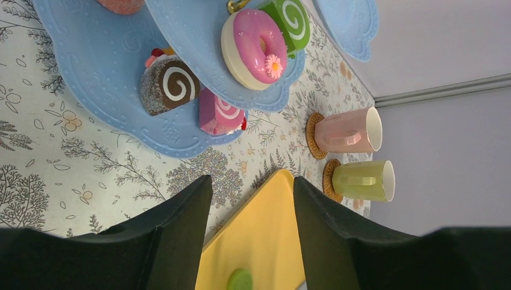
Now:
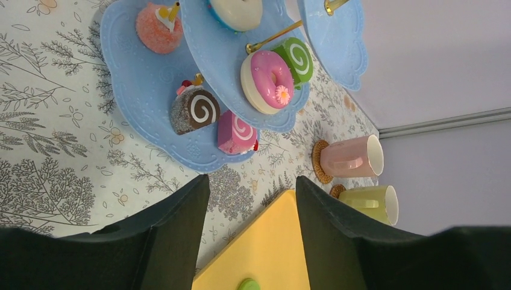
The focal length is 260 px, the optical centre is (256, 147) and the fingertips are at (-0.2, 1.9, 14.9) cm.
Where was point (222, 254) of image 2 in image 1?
[210, 245]
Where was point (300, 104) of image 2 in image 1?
[294, 76]
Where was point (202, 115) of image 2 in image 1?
[177, 92]
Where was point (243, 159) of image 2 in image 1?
[229, 140]
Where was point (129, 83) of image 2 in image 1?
[81, 53]
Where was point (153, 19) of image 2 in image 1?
out of view
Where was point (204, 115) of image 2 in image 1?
[180, 91]
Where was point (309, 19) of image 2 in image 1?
out of view
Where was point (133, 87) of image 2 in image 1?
[87, 58]
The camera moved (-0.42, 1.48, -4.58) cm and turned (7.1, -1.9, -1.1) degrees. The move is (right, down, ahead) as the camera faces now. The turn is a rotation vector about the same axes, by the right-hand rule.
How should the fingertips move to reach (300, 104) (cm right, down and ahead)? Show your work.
Same point in image 1: (294, 76)
Lens distortion: small
Without the rotation = (294, 76) rotated by (-7.1, 1.9, 1.1) degrees = (303, 110)
Shift in y = 110 − 104 = 6 px, too small to triangulate
Depth by eye ≈ 34.4 cm
Right of the camera = (x − centre x) × depth / focal length = (300 − 256) × 34.4 / 260 = 5.8 cm
Down from the camera = (y − centre y) × depth / focal length = (104 − 147) × 34.4 / 260 = -5.7 cm
Offset = (right, down, depth) − fingertips = (5.8, -5.7, 34.4) − (-0.2, 1.9, 14.9) = (6.0, -7.6, 19.5) cm
Between the fingers? no
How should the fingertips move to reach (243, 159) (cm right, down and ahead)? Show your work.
Same point in image 1: (229, 140)
Lens distortion: small
Without the rotation = (229, 140) rotated by (-7.1, 1.9, 1.1) degrees = (237, 172)
Shift in y = 172 − 159 = 13 px
Pixels from centre = 172 − 147 = 25 px
Depth = (focal length × move down − pixels from centre × move ahead) / shift = (260 × 1.48 − 25 × (-4.58)) / 13 = (384.8 − (-114.5)) / 13 = 499.3 / 13 = 38.4 cm
Right of the camera = (x − centre x) × depth / focal length = (243 − 256) × 38.4 / 260 = -1.9 cm
Down from the camera = (y − centre y) × depth / focal length = (159 − 147) × 38.4 / 260 = 1.8 cm
Offset = (right, down, depth) − fingertips = (-1.9, 1.8, 38.4) − (-0.2, 1.9, 14.9) = (-1.7, -0.1, 23.5) cm
Between the fingers? no
